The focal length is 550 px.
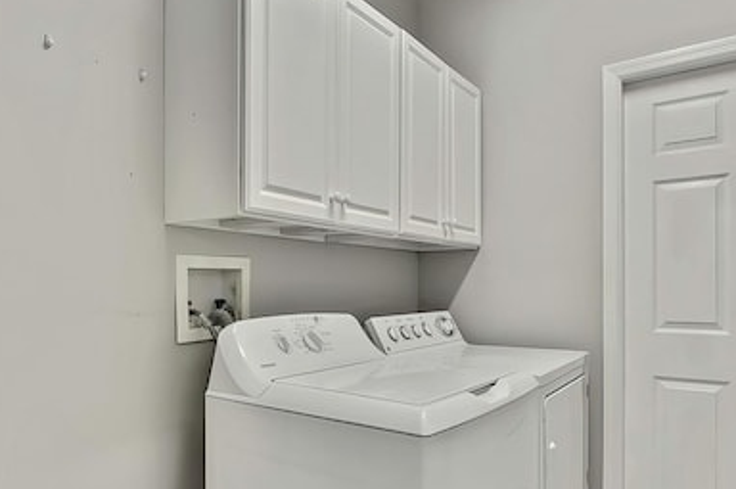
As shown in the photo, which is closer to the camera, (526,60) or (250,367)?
(250,367)

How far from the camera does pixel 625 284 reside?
2363 millimetres

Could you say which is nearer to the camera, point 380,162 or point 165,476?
point 165,476

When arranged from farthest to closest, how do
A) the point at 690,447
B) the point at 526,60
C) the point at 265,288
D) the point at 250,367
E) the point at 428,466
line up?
the point at 526,60, the point at 690,447, the point at 265,288, the point at 250,367, the point at 428,466

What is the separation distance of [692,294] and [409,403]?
164 cm

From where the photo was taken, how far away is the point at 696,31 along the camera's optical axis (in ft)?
7.45

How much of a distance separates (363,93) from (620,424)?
167cm

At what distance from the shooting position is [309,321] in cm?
165

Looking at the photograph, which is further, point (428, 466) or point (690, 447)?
point (690, 447)

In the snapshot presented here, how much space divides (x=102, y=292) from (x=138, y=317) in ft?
0.41

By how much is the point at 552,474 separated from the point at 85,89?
1691 millimetres

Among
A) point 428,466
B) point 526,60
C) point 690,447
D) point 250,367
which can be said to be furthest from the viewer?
point 526,60

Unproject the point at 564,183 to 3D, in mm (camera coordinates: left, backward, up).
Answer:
(-821, -2478, 249)

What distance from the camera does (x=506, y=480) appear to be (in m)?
1.33

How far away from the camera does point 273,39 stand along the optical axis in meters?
1.44

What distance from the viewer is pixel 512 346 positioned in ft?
8.26

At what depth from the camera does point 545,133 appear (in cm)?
253

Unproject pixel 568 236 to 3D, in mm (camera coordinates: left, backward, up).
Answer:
(-836, -2452, 21)

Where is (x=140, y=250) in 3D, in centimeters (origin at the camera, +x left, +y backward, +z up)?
(61, -140, -2)

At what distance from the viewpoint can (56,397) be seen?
1180mm

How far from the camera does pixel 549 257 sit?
2.49 meters

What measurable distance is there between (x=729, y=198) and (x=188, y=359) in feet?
6.68

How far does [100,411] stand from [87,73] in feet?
2.73
